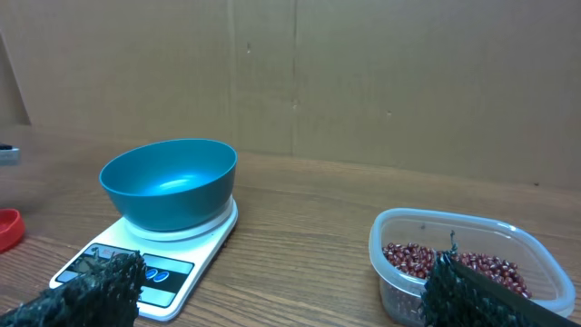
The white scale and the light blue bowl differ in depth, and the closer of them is the white scale.
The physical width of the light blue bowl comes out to 13.7 cm.
